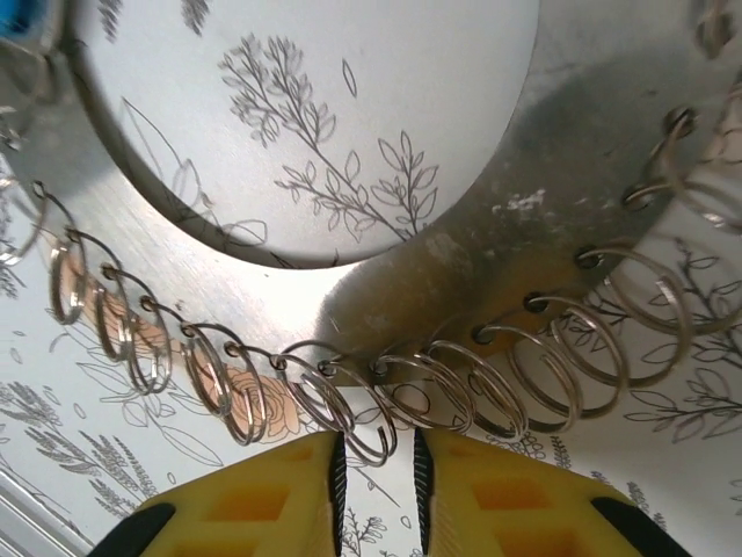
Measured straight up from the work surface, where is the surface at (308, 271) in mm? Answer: 0 mm
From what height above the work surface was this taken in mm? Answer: 80 mm
